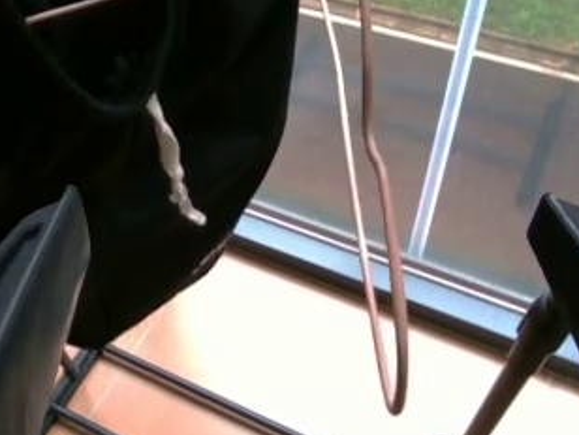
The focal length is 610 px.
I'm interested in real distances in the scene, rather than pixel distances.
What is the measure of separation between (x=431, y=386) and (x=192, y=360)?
0.520 metres

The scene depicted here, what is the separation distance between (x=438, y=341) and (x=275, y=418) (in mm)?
405

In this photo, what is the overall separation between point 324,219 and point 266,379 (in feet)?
1.322

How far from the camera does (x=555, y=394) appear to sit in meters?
1.279

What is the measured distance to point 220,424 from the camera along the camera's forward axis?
1.243 metres

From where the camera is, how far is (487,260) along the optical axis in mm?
1314

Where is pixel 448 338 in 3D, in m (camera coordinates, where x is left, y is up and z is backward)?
(-0.356, -0.271, -1.370)

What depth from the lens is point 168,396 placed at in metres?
1.283

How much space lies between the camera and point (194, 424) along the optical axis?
4.077 ft

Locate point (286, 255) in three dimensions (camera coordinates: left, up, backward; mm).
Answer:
(8, -91, -1470)

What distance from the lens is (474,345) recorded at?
1360 millimetres

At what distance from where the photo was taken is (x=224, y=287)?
56.97 inches

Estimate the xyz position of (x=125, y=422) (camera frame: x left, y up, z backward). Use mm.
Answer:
(344, -429, -1241)

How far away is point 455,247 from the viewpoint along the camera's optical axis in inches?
52.32

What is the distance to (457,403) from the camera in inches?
49.98
